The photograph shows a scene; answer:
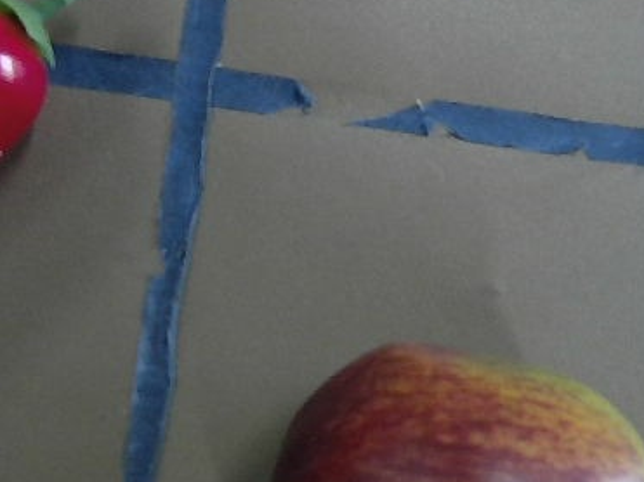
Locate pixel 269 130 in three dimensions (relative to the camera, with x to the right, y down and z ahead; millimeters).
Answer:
(-13, -27, 197)

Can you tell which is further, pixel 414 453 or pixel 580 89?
pixel 580 89

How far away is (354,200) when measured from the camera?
0.198 metres

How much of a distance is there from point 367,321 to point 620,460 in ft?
0.246

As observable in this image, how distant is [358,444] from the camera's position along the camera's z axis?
14.4 cm

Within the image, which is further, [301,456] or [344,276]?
[344,276]

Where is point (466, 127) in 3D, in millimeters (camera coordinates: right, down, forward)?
(37, -29, 202)

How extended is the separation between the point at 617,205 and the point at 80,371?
0.139 meters

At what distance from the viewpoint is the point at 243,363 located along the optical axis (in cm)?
19.4

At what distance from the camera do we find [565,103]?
206 mm

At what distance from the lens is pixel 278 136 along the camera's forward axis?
19.7 cm

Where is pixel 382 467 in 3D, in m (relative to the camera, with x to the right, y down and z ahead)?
(0.010, 0.038, 0.139)

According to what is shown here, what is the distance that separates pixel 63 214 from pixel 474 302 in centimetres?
10.2

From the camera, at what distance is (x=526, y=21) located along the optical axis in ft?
0.673

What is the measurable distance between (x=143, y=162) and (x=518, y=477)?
113 mm

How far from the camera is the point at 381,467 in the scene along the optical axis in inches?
5.46

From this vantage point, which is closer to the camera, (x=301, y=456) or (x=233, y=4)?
(x=301, y=456)

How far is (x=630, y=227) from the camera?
207 millimetres

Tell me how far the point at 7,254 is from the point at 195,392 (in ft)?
0.177

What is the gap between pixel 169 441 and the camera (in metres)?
0.191

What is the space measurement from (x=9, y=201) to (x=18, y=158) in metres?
0.010
